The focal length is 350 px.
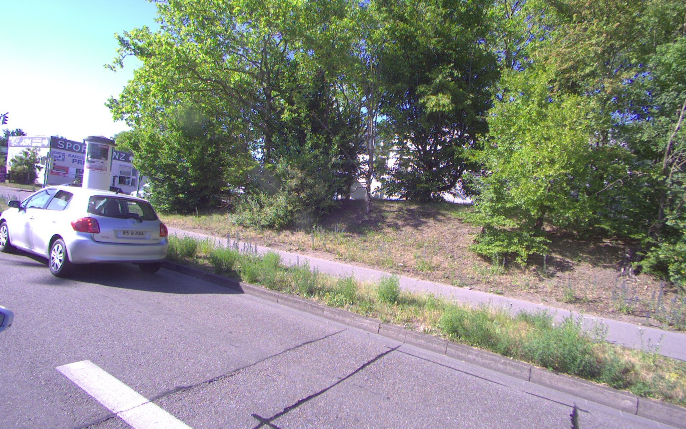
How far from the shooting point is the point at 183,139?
16.1 m

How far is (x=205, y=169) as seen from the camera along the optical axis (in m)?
16.4

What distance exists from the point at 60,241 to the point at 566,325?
8449 millimetres

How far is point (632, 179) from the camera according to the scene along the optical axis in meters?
8.98

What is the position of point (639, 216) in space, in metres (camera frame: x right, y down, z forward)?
(7.28, -0.19, 8.72)

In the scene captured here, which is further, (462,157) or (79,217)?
(462,157)

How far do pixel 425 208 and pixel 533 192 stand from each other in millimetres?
5997

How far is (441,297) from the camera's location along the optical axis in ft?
21.5

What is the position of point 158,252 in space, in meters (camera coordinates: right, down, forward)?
(-3.50, 0.52, 6.62)

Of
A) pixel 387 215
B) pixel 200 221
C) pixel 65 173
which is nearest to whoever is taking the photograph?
pixel 387 215

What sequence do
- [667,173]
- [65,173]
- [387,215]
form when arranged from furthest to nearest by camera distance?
1. [65,173]
2. [387,215]
3. [667,173]

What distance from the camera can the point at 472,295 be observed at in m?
7.90

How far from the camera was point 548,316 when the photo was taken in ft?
18.8

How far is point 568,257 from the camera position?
9.81 meters

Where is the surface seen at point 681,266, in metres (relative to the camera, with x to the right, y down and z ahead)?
(8.45, 1.01, 8.84)

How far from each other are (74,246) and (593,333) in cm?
839

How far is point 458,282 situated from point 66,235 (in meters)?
8.11

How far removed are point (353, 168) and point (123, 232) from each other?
12.0 m

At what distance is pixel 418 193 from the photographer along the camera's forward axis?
15993 mm

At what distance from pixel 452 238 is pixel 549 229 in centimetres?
314

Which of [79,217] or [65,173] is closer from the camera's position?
[79,217]

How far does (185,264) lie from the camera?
8.02m

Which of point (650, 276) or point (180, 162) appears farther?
point (180, 162)
